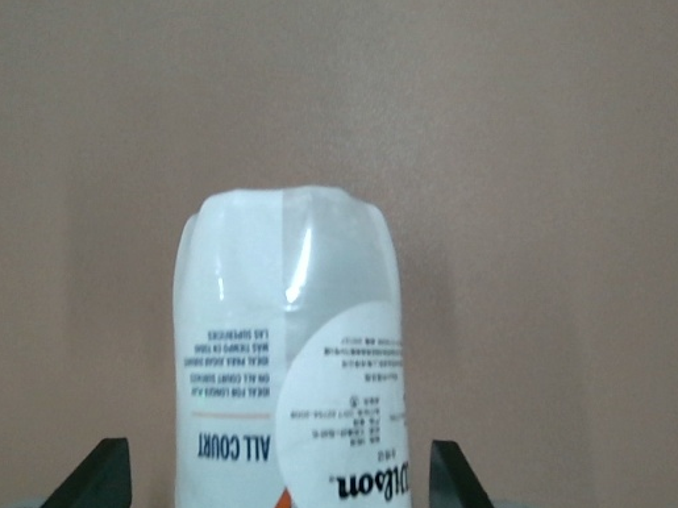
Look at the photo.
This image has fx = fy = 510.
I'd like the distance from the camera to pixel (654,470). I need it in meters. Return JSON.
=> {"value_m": 0.200}
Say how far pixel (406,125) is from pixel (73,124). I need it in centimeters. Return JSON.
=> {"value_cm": 14.7}
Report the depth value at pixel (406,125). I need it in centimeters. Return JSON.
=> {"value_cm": 22.4}
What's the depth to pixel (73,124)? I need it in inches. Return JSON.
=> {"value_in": 8.7}
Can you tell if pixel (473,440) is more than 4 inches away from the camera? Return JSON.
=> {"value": true}
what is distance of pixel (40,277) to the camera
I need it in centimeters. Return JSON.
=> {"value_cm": 21.0}
